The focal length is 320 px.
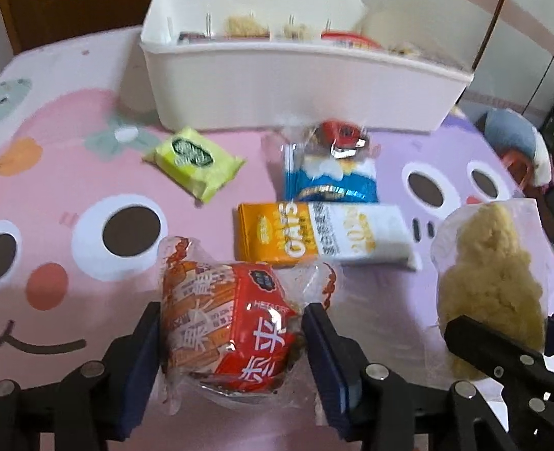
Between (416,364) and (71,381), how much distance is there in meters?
0.187

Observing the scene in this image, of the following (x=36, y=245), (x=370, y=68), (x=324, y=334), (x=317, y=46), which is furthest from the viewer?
(x=370, y=68)

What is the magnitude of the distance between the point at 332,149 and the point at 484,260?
5.32 inches

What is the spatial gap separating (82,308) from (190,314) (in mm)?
111

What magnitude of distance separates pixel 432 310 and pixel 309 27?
0.411 m

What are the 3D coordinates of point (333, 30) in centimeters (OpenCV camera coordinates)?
(9.8, -29.7, 41.3)

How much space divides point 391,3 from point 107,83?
94.0cm

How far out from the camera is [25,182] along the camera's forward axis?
0.199m

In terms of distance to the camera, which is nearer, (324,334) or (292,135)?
(324,334)

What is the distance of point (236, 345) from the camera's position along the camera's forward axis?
0.290 feet

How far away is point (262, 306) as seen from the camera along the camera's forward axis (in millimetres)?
98

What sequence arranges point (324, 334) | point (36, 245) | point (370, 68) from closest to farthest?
point (324, 334) < point (36, 245) < point (370, 68)

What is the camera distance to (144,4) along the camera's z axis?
1.057 m

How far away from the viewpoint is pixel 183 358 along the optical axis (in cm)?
8.8

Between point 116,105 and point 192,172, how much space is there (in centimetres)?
14.1

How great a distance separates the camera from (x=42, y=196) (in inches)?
7.67

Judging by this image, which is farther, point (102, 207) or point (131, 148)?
point (131, 148)

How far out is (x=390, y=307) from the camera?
19.3cm

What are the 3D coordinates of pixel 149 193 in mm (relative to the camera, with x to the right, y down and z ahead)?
(-91, -24, 212)

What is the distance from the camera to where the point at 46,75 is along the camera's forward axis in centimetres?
29.4

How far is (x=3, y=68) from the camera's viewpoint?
861 mm

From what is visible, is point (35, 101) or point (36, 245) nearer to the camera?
point (36, 245)

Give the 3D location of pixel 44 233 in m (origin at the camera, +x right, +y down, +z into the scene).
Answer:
(-0.164, 0.005, 0.178)
